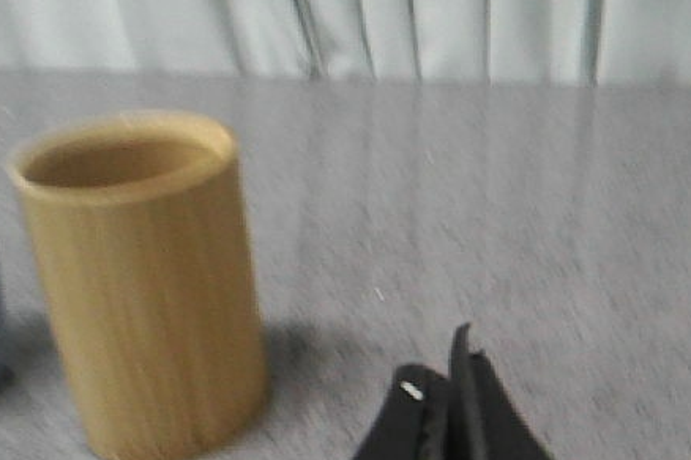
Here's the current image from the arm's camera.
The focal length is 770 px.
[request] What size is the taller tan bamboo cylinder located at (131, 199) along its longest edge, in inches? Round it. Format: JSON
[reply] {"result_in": 6}
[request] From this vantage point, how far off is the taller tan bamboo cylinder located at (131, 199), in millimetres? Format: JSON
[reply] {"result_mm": 266}
